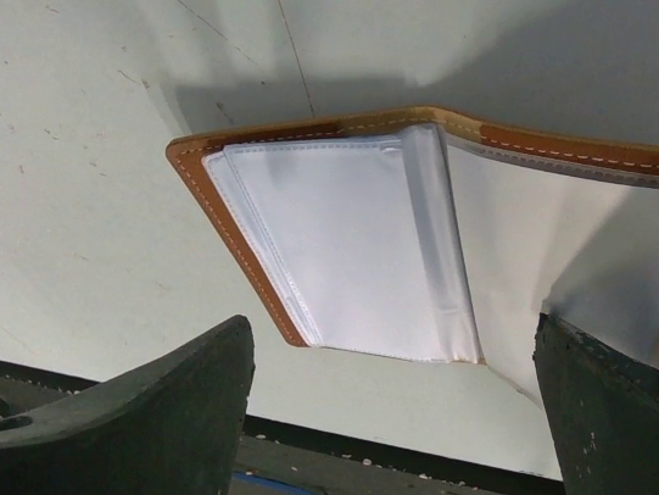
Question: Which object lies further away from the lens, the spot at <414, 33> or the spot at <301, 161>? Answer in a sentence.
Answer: Between the spot at <414, 33> and the spot at <301, 161>, the more distant from the lens is the spot at <301, 161>.

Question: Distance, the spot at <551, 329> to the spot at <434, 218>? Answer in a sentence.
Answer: Measured in 3D, the distance from the spot at <551, 329> to the spot at <434, 218> is 1.7in.

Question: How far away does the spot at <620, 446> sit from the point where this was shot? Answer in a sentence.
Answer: The range from the camera to the spot at <620, 446> is 3.4in.

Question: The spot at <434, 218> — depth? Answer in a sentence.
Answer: The depth at the spot at <434, 218> is 5.7in.

